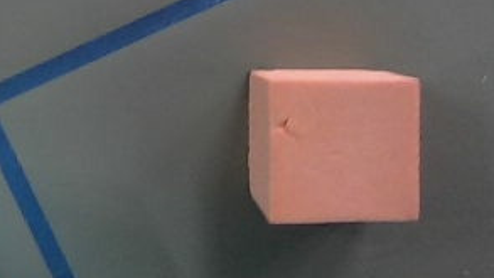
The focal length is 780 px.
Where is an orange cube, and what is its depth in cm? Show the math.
Pixel: (332, 132)
Edges: (334, 69), (334, 221)
Apparent size = 221 − 69 = 152 px
True size ≈ 6.3 cm
Distance = focal length × true size ÷ apparent size = 780 × 6.3 ÷ 152 = 32.3 cm
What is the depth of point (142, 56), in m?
0.383
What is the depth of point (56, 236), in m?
0.387
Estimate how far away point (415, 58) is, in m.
0.384
